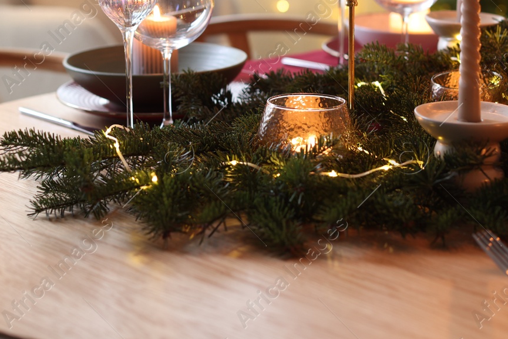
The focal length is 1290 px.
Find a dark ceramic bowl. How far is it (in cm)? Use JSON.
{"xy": [148, 87], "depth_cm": 137.9}
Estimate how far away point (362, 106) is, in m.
1.295
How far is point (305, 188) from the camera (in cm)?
107.7
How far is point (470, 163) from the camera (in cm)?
107.6
